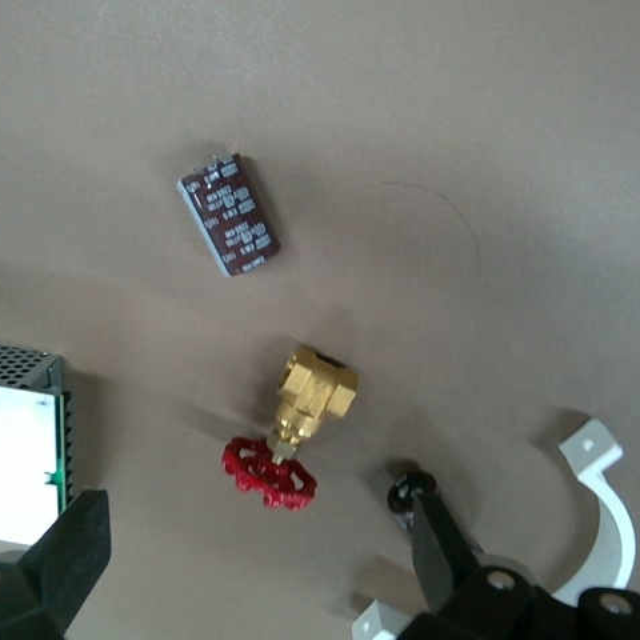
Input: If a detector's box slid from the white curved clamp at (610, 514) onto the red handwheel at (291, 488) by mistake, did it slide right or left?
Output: left
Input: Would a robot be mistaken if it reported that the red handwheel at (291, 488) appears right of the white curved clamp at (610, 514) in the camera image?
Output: yes
